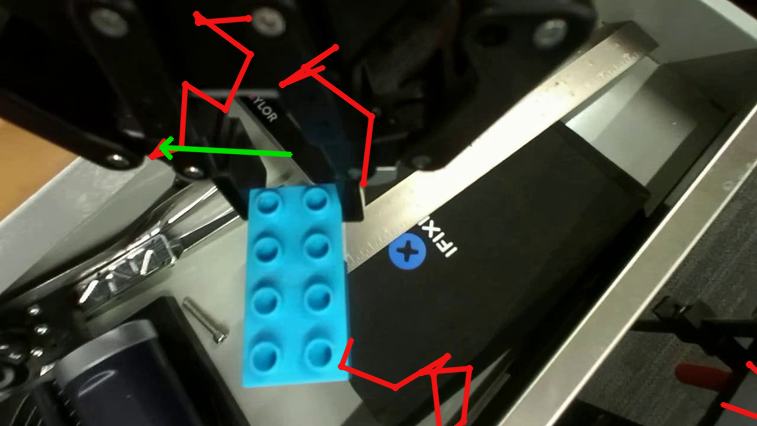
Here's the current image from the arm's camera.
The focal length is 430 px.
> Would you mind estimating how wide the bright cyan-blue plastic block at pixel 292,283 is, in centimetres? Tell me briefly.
roughly 3.2 centimeters
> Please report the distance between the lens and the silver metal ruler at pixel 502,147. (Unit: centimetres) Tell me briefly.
Roughly 27.3 centimeters.
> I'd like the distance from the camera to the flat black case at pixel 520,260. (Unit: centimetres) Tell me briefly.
Roughly 26.8 centimeters.
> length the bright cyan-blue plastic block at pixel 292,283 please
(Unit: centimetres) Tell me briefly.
Maybe 6.4 centimeters.
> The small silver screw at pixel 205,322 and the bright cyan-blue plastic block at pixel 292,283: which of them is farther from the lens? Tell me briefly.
The small silver screw lies farther out.
